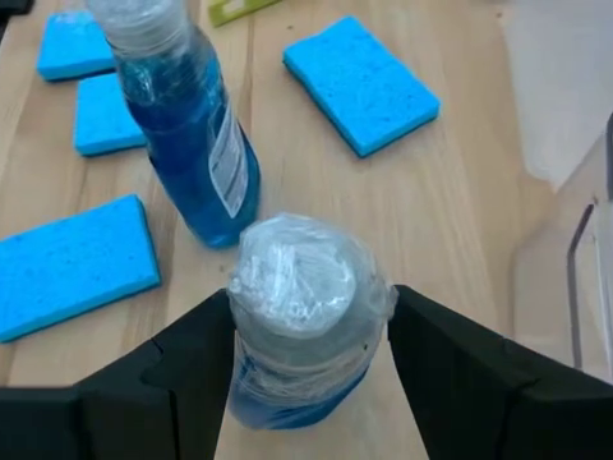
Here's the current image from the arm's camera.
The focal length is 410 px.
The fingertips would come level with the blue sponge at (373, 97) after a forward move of 196 millimetres.
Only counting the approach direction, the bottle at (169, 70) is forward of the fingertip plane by 62 millimetres.
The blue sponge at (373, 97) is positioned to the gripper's right.
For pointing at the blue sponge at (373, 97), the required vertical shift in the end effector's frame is up.
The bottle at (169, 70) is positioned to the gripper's left.
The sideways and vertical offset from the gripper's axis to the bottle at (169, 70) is 46 millimetres to the left and 58 millimetres up.
